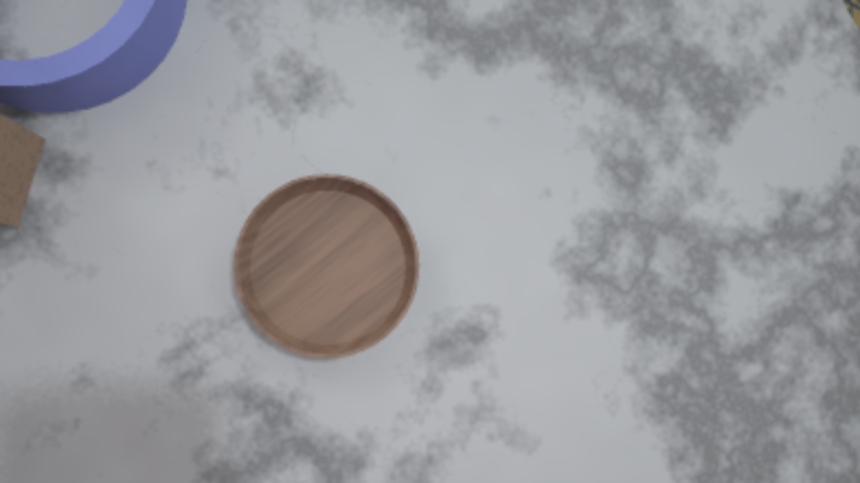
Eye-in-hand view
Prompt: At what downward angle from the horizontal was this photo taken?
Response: 79°

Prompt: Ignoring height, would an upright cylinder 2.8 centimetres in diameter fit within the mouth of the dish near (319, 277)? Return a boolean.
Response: True

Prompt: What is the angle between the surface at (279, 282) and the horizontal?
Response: 0°

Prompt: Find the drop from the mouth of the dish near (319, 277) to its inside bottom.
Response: 0.8 centimetres

